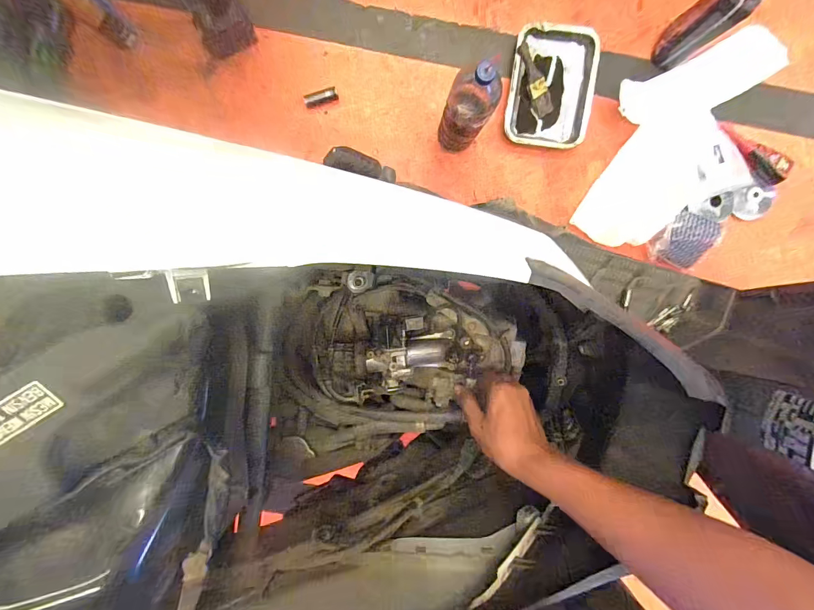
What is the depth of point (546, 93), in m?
0.833
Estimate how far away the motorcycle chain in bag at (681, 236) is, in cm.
87.6
